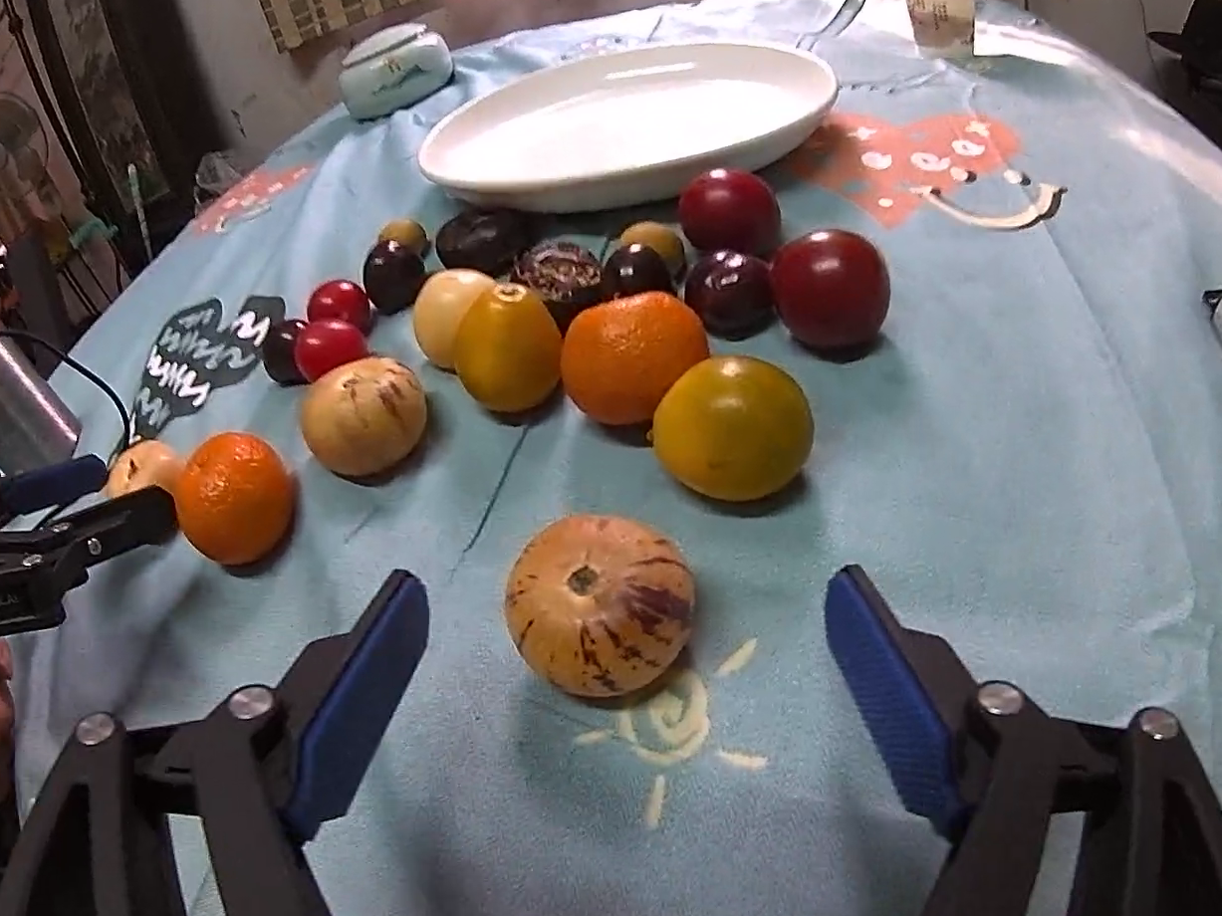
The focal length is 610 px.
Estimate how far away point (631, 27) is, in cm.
58.6
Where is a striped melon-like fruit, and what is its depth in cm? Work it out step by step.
Location: (600, 592)
Opposite edges: (505, 606), (693, 606)
Size in pixels = 693 − 505 = 188 px
Actual size ≈ 4.0 cm
Depth = focal length × actual size ÷ size in pixels = 610 × 4.0 ÷ 188 = 13.0 cm
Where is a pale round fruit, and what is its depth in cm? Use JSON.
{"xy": [363, 417], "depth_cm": 18.4}
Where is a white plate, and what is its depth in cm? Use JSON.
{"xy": [611, 129], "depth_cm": 36.8}
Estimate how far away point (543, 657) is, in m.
0.120
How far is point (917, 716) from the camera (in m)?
0.070
